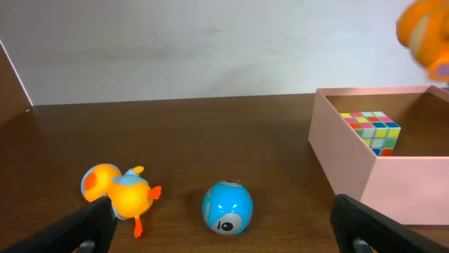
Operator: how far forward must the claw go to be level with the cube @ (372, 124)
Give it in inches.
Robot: 9.9 inches
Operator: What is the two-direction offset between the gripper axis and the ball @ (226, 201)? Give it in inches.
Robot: right 0.1 inches, down 4.2 inches
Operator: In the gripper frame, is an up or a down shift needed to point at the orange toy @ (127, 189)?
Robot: down
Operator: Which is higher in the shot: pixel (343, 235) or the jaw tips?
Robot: the jaw tips
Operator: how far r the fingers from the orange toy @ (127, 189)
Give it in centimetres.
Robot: 21.7 centimetres
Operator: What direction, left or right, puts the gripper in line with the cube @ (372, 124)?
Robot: right
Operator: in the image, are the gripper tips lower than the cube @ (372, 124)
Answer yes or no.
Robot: yes
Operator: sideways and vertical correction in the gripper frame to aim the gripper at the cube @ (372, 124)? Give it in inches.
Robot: right 9.1 inches, down 3.2 inches
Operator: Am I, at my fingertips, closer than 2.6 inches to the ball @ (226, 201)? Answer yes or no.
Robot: no
